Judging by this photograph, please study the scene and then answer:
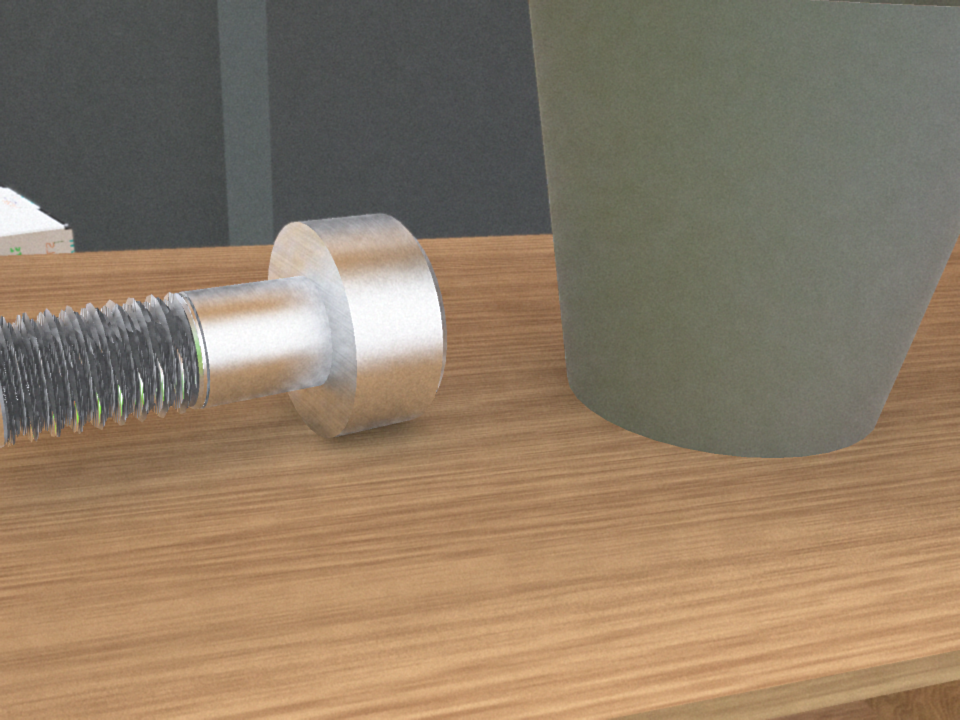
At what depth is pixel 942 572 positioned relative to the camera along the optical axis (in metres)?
0.146

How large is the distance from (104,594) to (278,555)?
24 millimetres

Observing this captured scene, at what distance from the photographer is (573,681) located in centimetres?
12.1

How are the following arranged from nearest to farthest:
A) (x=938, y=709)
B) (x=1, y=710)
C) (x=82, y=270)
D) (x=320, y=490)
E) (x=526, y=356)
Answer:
1. (x=1, y=710)
2. (x=320, y=490)
3. (x=526, y=356)
4. (x=82, y=270)
5. (x=938, y=709)

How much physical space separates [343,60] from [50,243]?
820 millimetres

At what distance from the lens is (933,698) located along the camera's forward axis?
0.388 metres

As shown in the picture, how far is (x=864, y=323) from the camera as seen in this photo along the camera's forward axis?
16.6cm

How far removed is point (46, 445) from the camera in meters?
0.170

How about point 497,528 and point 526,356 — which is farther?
point 526,356

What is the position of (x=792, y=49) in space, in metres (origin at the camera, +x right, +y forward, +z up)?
(0.044, 0.141, 0.044)

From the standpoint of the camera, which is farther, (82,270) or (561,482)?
(82,270)

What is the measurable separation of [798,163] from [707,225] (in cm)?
1.7

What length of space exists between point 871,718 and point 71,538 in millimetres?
376

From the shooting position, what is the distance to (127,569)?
0.138 m

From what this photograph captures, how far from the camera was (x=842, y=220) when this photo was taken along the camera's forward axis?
0.154 m

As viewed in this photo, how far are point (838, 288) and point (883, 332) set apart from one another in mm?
16

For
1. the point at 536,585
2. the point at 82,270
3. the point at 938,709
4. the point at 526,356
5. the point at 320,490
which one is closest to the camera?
the point at 536,585

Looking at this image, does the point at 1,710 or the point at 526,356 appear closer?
the point at 1,710

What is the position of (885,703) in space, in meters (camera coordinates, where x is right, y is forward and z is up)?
(0.169, 0.415, -0.144)

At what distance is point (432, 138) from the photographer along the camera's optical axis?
4.111 ft

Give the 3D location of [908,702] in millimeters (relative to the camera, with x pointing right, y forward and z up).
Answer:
(173, 402, -138)

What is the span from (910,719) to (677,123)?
13.39 inches

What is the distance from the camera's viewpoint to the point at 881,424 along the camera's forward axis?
0.194 m
